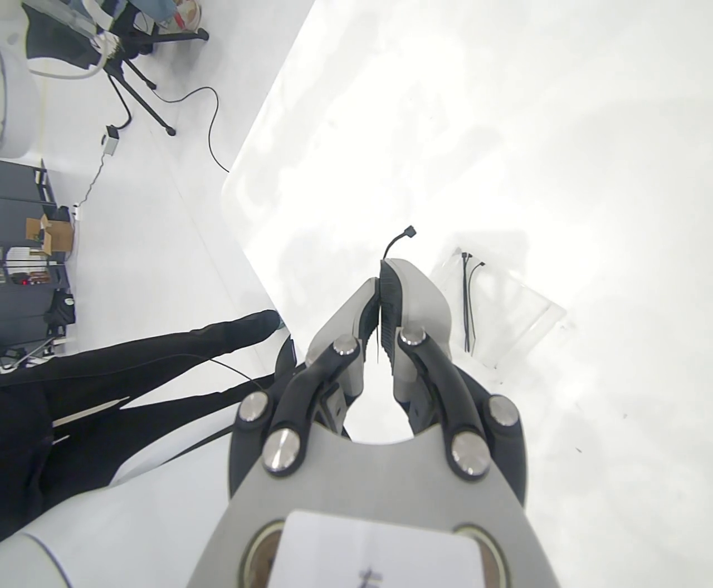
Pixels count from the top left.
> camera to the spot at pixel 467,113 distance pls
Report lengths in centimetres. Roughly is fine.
24cm
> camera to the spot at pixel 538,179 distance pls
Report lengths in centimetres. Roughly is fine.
21cm
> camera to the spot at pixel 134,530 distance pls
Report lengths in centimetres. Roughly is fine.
22cm
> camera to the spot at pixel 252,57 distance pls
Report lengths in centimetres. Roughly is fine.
140cm
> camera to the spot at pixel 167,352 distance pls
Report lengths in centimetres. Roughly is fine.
77cm
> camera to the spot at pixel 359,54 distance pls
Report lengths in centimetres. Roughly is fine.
29cm
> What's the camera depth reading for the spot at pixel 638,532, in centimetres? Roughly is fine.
19cm
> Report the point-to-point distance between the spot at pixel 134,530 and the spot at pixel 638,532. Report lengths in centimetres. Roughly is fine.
42cm
